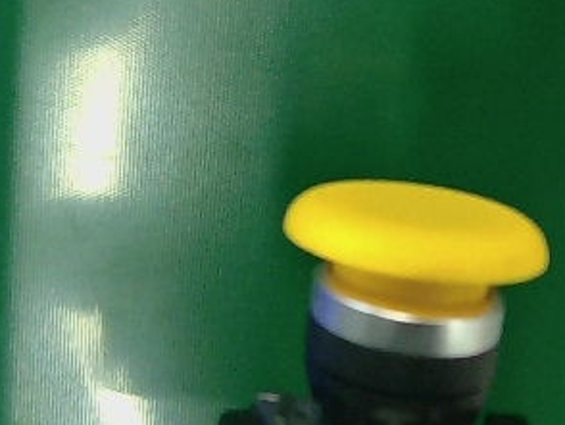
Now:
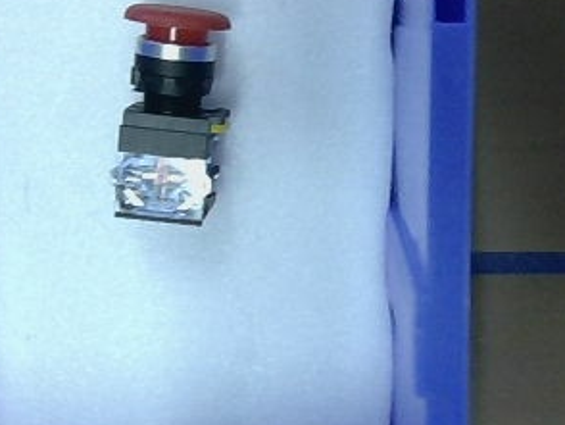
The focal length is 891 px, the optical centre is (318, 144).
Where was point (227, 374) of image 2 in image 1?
out of view
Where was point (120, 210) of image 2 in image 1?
out of view
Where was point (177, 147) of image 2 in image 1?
out of view
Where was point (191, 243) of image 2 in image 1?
out of view
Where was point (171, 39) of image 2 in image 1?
out of view
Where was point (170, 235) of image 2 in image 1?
out of view
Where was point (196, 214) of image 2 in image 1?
out of view
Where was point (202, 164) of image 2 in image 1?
out of view
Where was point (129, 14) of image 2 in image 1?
out of view
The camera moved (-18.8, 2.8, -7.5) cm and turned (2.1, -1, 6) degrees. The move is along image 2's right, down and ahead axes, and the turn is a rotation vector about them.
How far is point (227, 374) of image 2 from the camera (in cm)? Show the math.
Match in image 1: out of view, so can't triangulate
Depth: about 36.0 cm
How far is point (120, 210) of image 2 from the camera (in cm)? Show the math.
Match in image 1: out of view, so can't triangulate
Depth: about 32.4 cm
